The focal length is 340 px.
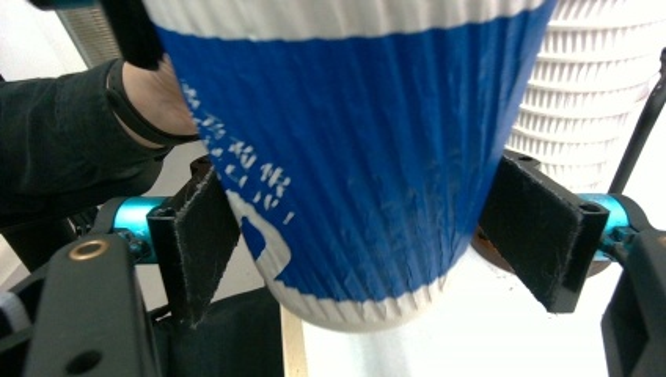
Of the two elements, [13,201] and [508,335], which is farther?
[13,201]

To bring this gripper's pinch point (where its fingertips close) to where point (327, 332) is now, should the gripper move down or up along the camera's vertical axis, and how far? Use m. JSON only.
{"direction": "down", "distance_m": 0.089}

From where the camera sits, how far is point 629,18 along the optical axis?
0.494 ft

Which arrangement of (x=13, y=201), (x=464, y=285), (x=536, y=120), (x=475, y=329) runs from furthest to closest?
1. (x=13, y=201)
2. (x=464, y=285)
3. (x=475, y=329)
4. (x=536, y=120)

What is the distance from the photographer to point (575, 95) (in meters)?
0.17

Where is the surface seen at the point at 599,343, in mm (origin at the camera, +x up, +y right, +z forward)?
(-88, 151, 192)

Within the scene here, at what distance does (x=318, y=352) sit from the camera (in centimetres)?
21.4

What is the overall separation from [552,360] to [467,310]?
51 millimetres

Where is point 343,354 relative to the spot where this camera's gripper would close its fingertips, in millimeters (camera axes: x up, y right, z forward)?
(-97, -3, 99)

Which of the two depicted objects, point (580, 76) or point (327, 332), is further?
point (327, 332)

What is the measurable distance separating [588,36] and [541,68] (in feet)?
0.07

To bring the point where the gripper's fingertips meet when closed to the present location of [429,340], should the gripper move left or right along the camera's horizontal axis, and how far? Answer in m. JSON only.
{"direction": "right", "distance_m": 0.051}

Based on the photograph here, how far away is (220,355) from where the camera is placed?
0.36m

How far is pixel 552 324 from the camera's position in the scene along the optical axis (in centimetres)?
20.5

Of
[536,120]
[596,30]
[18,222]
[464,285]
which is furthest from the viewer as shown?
[18,222]

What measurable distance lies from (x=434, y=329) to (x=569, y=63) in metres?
0.17

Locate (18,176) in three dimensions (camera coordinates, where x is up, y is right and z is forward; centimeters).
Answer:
(0.9, -25.1, 27.0)

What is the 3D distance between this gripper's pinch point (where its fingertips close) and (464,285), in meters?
0.16

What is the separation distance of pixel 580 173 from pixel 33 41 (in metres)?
2.87

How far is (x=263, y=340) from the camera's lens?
1.203 ft

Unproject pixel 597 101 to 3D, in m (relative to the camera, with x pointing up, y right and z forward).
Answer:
(0.044, 0.134, 0.172)

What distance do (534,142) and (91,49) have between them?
2858mm

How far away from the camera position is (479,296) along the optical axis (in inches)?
8.99

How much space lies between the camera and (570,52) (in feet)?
0.54

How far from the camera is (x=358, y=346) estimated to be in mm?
213

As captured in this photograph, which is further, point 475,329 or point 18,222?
point 18,222
